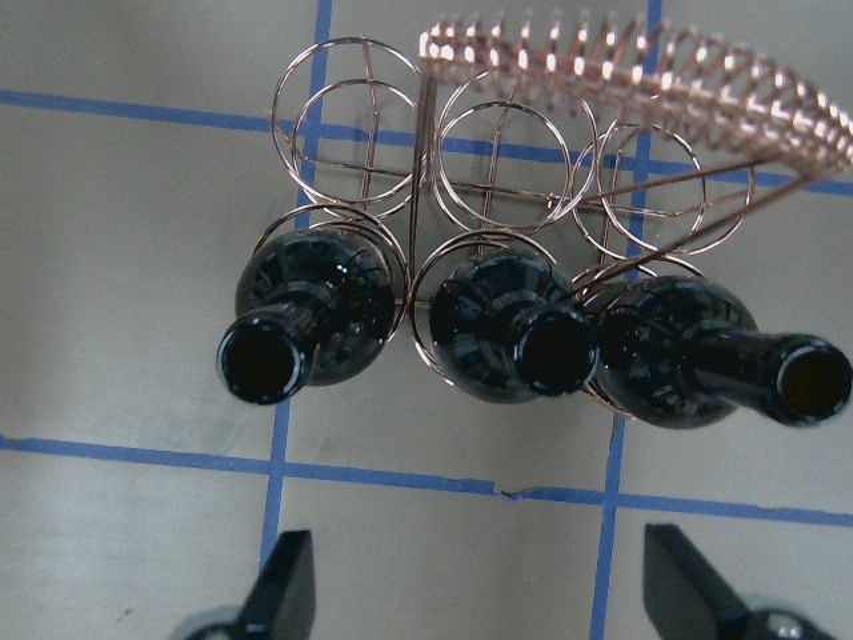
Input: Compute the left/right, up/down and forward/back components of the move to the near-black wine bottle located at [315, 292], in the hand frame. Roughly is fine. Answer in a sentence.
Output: Along the gripper's own axes, the near-black wine bottle located at [315, 292] is offset from the fingertips by 0.05 m left, 0.06 m up and 0.08 m forward.
